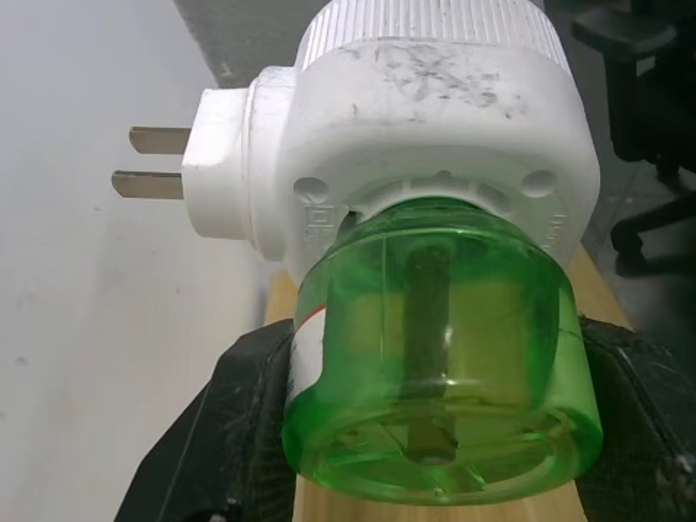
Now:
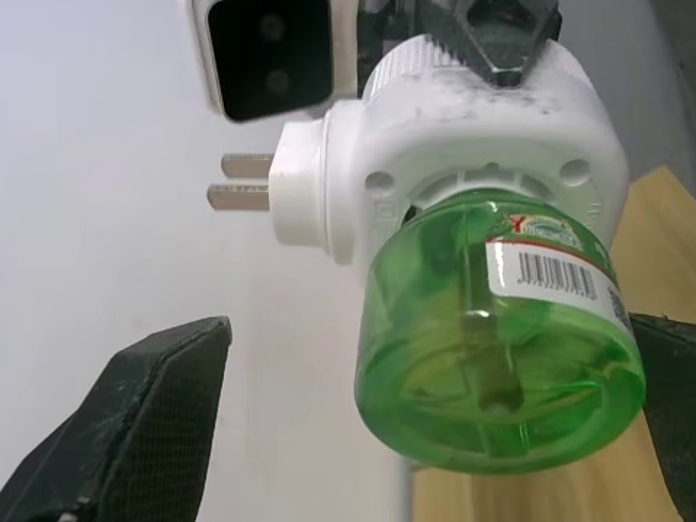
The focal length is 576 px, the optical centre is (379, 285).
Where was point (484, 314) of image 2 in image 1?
moved
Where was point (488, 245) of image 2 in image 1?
moved
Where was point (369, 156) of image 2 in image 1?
moved
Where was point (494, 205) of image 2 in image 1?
moved
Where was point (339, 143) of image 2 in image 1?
moved
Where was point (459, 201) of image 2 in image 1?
moved
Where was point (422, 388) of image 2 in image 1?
moved
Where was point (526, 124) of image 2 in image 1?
moved
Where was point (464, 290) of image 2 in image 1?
moved
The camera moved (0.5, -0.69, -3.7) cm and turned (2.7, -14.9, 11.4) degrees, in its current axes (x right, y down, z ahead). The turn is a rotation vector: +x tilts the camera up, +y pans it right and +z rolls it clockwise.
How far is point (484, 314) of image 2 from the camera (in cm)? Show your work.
In image 1: it moved, so can't triangulate
Depth by eye ~ 7.9 cm
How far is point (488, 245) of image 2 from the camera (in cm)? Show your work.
In image 1: it moved, so can't triangulate
Depth by eye ~ 8.6 cm
